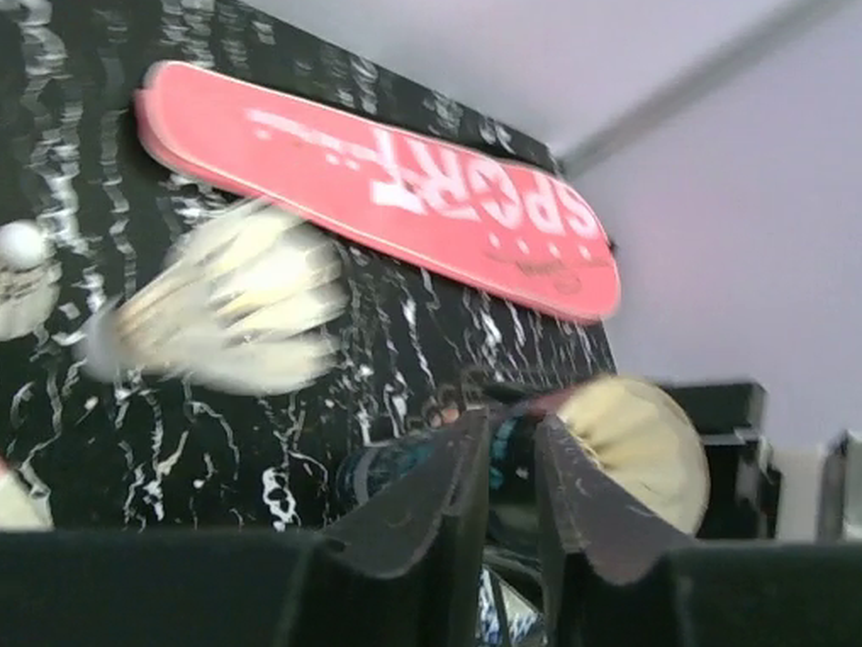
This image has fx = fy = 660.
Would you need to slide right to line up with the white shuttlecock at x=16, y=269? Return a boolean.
False
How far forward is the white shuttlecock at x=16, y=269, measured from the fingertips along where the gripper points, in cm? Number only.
19.5
